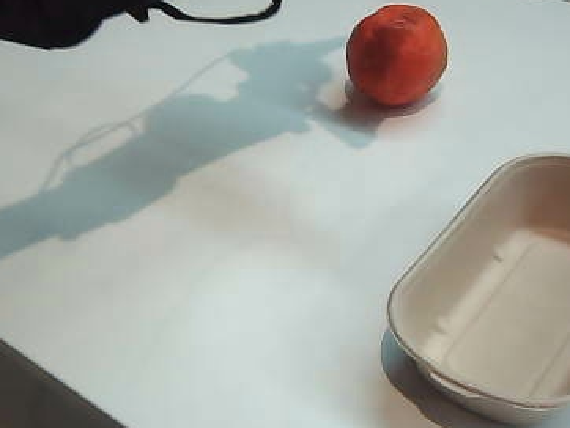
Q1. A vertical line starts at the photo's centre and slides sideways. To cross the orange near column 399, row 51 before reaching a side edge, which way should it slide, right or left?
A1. Right

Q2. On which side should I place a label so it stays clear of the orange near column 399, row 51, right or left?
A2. Left

